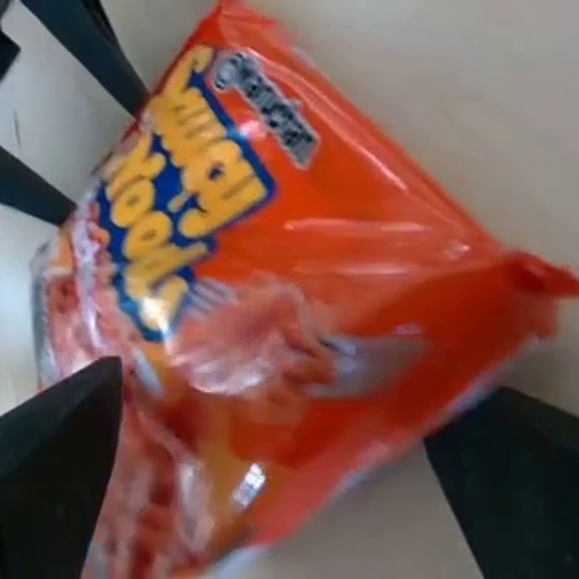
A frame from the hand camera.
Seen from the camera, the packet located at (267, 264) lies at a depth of 9 centimetres.
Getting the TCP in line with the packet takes 0 centimetres to the left and 3 centimetres up.
